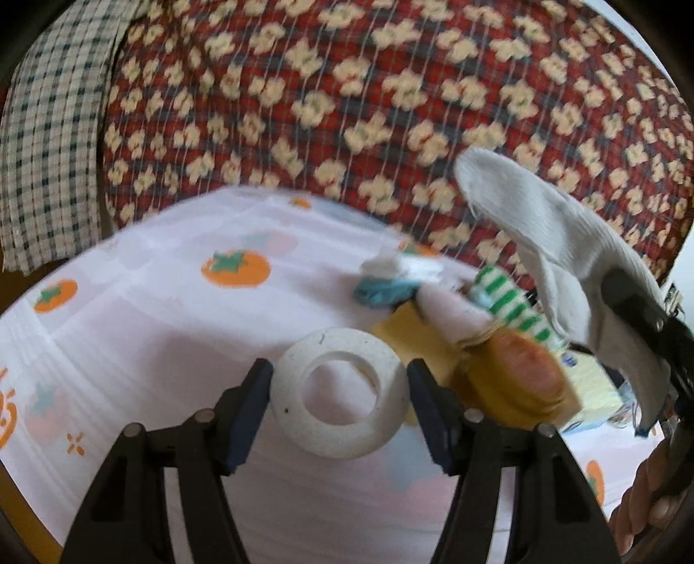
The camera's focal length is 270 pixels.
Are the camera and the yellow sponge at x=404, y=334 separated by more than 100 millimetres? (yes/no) yes
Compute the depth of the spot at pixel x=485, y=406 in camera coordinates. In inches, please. 6.8 inches
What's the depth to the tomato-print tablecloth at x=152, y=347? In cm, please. 16.8 centimetres
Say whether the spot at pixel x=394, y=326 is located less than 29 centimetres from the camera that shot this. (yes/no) yes
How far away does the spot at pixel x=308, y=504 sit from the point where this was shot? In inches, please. 4.6 inches
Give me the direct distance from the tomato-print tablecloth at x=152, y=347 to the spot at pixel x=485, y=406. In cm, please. 26.5 centimetres
